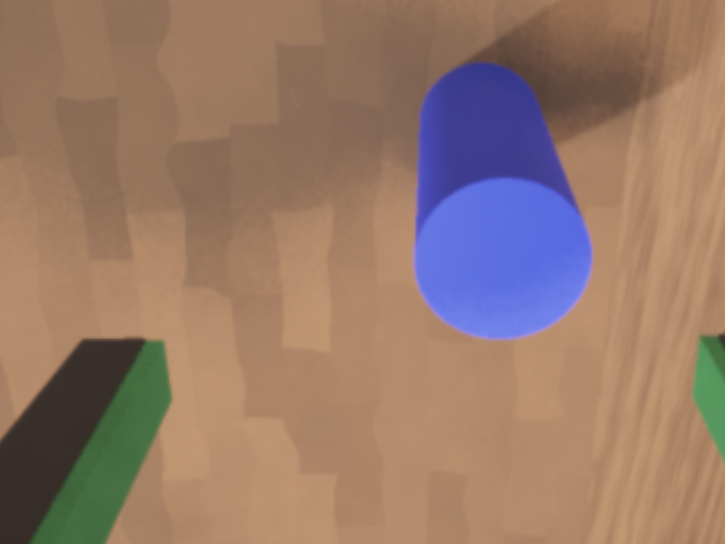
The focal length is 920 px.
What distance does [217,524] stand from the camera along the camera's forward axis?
314 millimetres

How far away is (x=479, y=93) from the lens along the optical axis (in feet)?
0.69

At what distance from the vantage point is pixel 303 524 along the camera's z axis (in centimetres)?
31.2

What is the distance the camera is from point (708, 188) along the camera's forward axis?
0.823ft

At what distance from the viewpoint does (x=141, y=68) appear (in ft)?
0.81

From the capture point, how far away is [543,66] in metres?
0.24

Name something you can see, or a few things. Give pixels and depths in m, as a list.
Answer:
- cylinder (495,208): 0.163 m

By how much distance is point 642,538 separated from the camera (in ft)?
1.01

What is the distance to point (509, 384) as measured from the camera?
0.28 metres
